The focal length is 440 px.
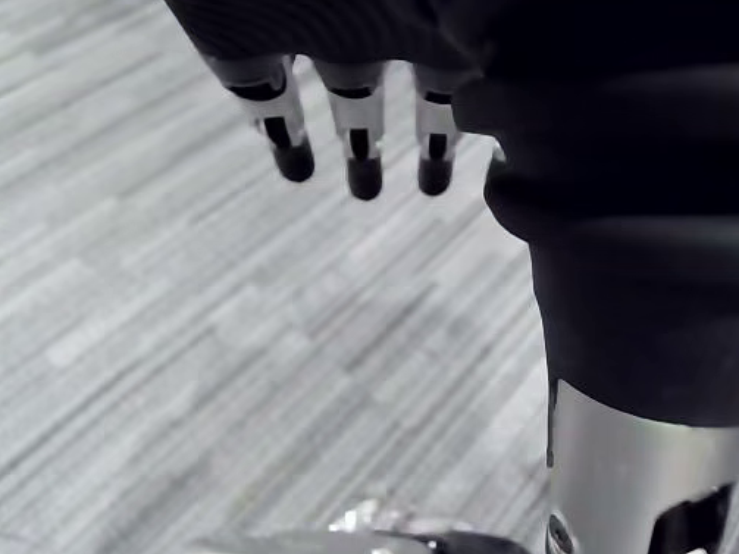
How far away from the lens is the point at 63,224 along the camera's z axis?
2.445ft

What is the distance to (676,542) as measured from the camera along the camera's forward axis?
0.063 metres

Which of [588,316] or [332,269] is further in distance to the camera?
[332,269]

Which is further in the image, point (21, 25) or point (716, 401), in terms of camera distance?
point (21, 25)

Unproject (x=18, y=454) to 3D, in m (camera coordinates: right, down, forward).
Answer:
(-0.419, 0.213, 0.562)

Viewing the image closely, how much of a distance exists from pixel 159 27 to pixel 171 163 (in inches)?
16.18

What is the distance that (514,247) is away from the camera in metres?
0.665

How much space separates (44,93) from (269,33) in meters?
1.068

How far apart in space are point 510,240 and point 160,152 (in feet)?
2.045

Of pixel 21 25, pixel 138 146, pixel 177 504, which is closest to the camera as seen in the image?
pixel 177 504

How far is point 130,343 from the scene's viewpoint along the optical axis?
2.074 feet

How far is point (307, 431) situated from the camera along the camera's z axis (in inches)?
21.73

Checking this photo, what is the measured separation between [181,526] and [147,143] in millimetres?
635

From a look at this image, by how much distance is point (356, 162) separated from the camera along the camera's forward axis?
0.601 ft

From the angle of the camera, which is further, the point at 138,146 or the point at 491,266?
the point at 138,146

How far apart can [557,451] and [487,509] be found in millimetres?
486

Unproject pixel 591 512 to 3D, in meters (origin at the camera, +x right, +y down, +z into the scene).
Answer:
(0.035, 0.037, 0.069)

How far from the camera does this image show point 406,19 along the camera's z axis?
63 millimetres

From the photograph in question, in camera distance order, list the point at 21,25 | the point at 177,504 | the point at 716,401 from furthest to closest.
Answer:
the point at 21,25 → the point at 177,504 → the point at 716,401

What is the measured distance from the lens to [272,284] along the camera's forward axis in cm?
66.5

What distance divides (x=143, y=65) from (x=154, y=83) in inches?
2.55

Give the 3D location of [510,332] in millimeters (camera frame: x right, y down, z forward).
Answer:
(192, 76, 595)

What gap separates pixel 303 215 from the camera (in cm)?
72.5
